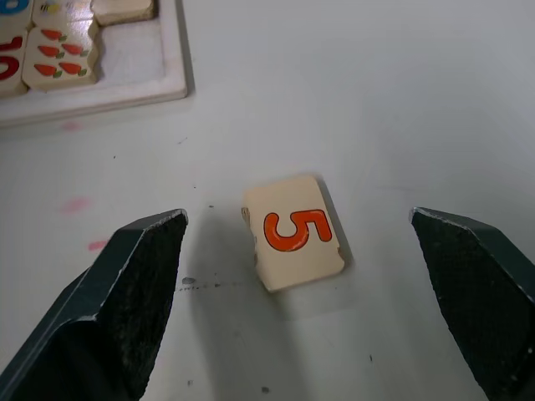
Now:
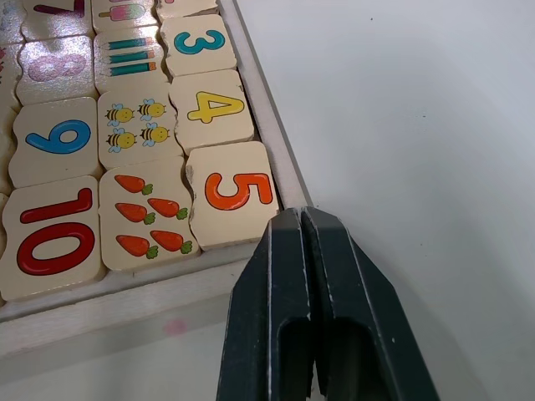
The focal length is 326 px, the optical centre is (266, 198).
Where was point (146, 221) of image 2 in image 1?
[57, 57]
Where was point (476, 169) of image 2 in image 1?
[325, 33]
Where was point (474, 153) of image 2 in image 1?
[328, 22]
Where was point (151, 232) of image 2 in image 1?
[59, 63]
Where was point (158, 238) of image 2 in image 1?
[63, 66]
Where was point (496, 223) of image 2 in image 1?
[327, 68]
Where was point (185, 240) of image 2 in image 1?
[83, 68]
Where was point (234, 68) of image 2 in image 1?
out of view
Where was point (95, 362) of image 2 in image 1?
[10, 138]
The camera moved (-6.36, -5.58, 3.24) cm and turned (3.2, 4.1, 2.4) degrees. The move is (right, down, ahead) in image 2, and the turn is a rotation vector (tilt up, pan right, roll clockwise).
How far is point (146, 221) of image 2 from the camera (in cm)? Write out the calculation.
Match in image 1: (57, 57)
Lens distortion: small
Corrected for the turn = (57, 57) rotated by (-3.2, -4.1, -2.4) degrees = (22, 81)
Shift in y = 81 - 221 = -140 px
Pixels from centre = 81 - 198 = -117 px
Depth = (focal length · move down - pixels from centre · move ahead) / shift = (326 · (-5.58) - (-117) · 3.24) / (-140) = (-1819.08 - (-379.08)) / (-140) = -1440 / (-140) = 10.3 cm
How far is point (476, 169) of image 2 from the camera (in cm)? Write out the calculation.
Match in image 1: (325, 33)
Lens distortion: small
Corrected for the turn = (325, 33) rotated by (-3.2, -4.1, -2.4) degrees = (294, 55)
Shift in x = 294 - 476 = -182 px
Pixels from centre = 294 - 266 = 28 px
Depth = (focal length · move right - pixels from centre · move ahead) / shift = (326 · (-6.36) - 28 · 3.24) / (-182) = (-2073.36 - 90.72) / (-182) = -2164.08 / (-182) = 11.9 cm
